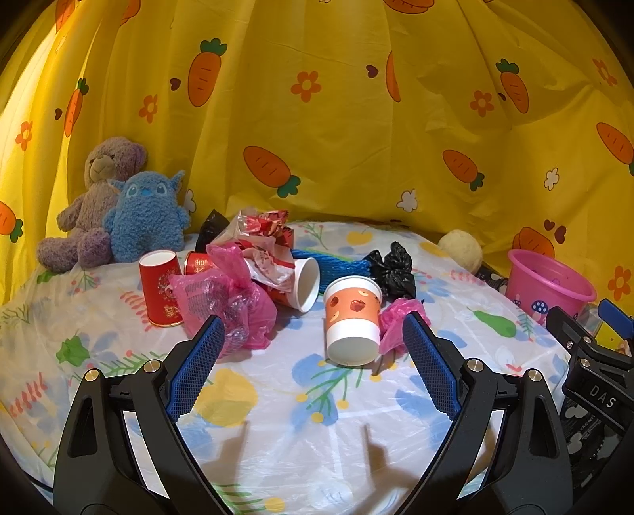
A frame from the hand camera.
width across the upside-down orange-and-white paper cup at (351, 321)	6 centimeters
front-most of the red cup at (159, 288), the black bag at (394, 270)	the red cup
